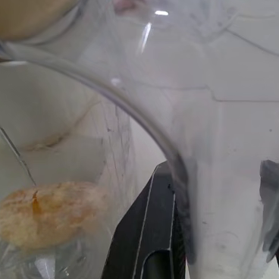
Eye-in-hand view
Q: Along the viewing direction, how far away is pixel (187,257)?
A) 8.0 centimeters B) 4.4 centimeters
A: A
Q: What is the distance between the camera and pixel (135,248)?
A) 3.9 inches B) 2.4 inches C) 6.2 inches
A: B
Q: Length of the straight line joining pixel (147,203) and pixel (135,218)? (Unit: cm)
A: 0.5 centimeters
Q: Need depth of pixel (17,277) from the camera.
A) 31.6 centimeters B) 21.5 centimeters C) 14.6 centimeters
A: C
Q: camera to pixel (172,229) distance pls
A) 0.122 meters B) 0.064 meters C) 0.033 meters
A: B
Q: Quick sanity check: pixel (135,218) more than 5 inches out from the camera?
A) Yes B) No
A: B
